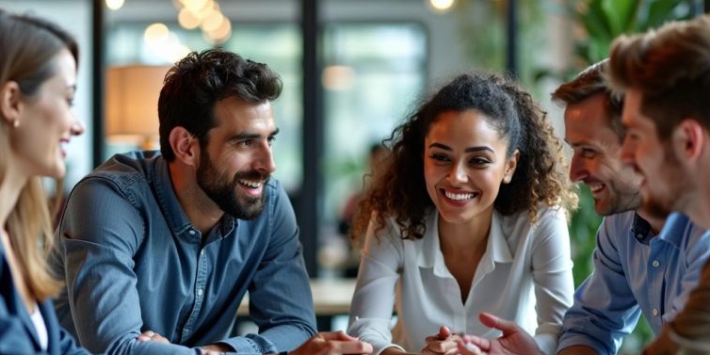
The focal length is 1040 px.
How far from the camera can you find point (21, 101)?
5.55 feet

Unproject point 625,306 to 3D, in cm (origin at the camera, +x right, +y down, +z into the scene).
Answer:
(66, 31, 254)

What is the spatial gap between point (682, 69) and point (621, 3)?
361cm

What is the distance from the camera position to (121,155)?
109 inches

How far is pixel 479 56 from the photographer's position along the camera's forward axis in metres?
8.99

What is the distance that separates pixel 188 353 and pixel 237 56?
83 cm

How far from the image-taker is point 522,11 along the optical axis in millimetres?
7709

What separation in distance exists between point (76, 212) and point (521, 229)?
1.14 m

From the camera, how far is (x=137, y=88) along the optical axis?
4710mm

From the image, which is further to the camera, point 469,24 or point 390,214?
point 469,24

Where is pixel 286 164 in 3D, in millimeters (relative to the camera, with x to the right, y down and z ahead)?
(-843, -163, 12912)

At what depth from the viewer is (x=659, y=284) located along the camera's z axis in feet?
7.71

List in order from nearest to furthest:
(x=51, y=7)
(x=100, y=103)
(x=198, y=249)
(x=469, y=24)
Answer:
(x=198, y=249) < (x=100, y=103) < (x=469, y=24) < (x=51, y=7)

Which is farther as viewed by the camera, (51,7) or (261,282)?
(51,7)

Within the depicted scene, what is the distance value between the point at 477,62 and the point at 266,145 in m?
6.62

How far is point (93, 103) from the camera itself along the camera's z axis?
6010mm

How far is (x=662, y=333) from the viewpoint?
5.28ft

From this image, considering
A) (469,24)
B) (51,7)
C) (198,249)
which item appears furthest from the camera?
(51,7)

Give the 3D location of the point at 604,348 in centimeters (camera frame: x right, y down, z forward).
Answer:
(60, 41, 250)

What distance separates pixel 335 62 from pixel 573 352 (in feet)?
34.4

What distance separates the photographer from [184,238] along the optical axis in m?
2.62

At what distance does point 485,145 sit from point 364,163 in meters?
7.84
